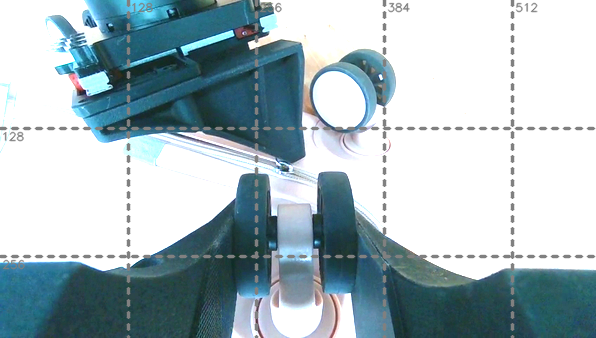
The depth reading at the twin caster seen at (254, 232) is 10.9 centimetres.
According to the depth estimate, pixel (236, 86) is 15.1 centimetres from the camera.
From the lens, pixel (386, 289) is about 6.9 centimetres away.
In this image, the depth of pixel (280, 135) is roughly 18.1 centimetres.
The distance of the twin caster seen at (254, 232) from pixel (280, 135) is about 8.4 centimetres.
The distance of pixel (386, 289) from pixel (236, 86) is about 11.9 centimetres.
